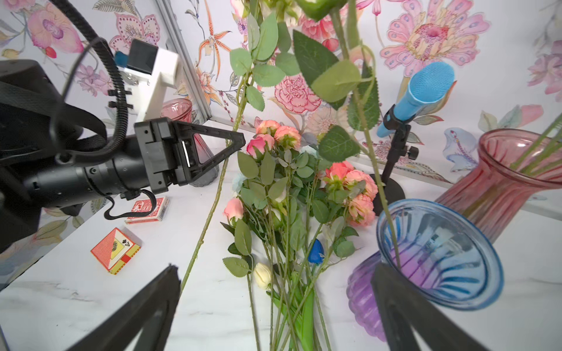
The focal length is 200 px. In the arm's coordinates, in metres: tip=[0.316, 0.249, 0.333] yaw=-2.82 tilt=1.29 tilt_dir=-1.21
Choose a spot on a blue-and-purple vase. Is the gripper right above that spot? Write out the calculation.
Blue-and-purple vase: at (358, 292)
Spot straight below the gripper: below the picture
Offset right in the picture ≈ 0.099 m
Offset up in the picture ≈ 0.067 m
Picture right, in the arm's axes = (cos(yaw), sin(yaw)) = (cos(-2.82), sin(-2.82)) = (-0.949, -0.316)
Picture up, in the arm's axes = (-sin(yaw), cos(yaw)) = (0.316, -0.949)
Move = offset right · picture right + offset up · picture up = 0.099 · (-0.949, -0.316) + 0.067 · (0.316, -0.949) = (-0.073, -0.095) m
New position = tip + move = (0.316, 0.249) + (-0.073, -0.095) = (0.243, 0.154) m
Length of the move = √((-0.073)² + (-0.095)²) = 0.120 m
Lined up (within 0.02 m)? 0.120 ≥ 0.02, so no
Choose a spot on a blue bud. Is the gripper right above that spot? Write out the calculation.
Blue bud: at (315, 251)
Spot straight below the gripper: below the picture
Offset right in the picture ≈ 0.045 m
Offset up in the picture ≈ 0.142 m
Picture right, in the arm's axes = (cos(yaw), sin(yaw)) = (cos(-2.82), sin(-2.82)) = (-0.949, -0.316)
Picture up, in the arm's axes = (-sin(yaw), cos(yaw)) = (0.316, -0.949)
Move = offset right · picture right + offset up · picture up = 0.045 · (-0.949, -0.316) + 0.142 · (0.316, -0.949) = (0.002, -0.149) m
New position = tip + move = (0.316, 0.249) + (0.002, -0.149) = (0.318, 0.100) m
Length of the move = √(0.002² + (-0.149)²) = 0.149 m
Lined up (within 0.02 m)? 0.149 ≥ 0.02, so no
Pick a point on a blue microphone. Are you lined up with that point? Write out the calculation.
Blue microphone: at (426, 88)
Spot straight below the gripper: below the picture
Offset right in the picture ≈ 0.202 m
Offset up in the picture ≈ 0.233 m
Picture right, in the arm's axes = (cos(yaw), sin(yaw)) = (cos(-2.82), sin(-2.82)) = (-0.949, -0.316)
Picture up, in the arm's axes = (-sin(yaw), cos(yaw)) = (0.316, -0.949)
Move = offset right · picture right + offset up · picture up = 0.202 · (-0.949, -0.316) + 0.233 · (0.316, -0.949) = (-0.118, -0.285) m
New position = tip + move = (0.316, 0.249) + (-0.118, -0.285) = (0.198, -0.036) m
Length of the move = √((-0.118)² + (-0.285)²) = 0.308 m
Lined up (within 0.02 m)? 0.308 ≥ 0.02, so no
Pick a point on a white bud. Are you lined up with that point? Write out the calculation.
White bud: at (261, 275)
Spot straight below the gripper: below the picture
Offset right in the picture ≈ -0.060 m
Offset up in the picture ≈ 0.107 m
Picture right, in the arm's axes = (cos(yaw), sin(yaw)) = (cos(-2.82), sin(-2.82)) = (-0.949, -0.316)
Picture up, in the arm's axes = (-sin(yaw), cos(yaw)) = (0.316, -0.949)
Move = offset right · picture right + offset up · picture up = -0.060 · (-0.949, -0.316) + 0.107 · (0.316, -0.949) = (0.091, -0.083) m
New position = tip + move = (0.316, 0.249) + (0.091, -0.083) = (0.407, 0.166) m
Length of the move = √(0.091² + (-0.083)²) = 0.123 m
Lined up (within 0.02 m)? 0.123 ≥ 0.02, so no
